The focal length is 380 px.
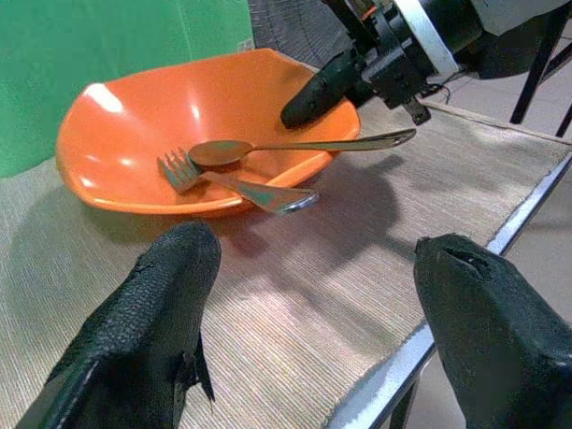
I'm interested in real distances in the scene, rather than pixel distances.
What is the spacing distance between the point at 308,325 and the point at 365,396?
0.151 feet

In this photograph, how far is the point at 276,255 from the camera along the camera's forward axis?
0.248 metres

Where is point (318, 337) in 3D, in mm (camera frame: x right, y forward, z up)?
(17, 207, -67)

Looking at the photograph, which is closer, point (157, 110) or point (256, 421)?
point (256, 421)

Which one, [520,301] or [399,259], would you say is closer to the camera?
[520,301]

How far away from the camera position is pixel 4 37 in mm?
286

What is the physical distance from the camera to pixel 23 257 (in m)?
0.274

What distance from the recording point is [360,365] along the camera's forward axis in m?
0.196

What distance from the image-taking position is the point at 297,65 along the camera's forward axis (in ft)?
1.021

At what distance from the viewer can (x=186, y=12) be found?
0.374 m

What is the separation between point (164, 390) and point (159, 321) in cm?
1.4

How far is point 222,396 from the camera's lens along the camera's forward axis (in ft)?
0.623

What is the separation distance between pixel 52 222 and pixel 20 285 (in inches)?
2.35

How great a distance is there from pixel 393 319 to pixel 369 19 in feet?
0.599

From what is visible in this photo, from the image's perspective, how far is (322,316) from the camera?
216mm

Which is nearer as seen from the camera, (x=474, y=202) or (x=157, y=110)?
(x=474, y=202)

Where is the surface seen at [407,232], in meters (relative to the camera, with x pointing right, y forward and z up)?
(0.080, 0.251, -0.012)
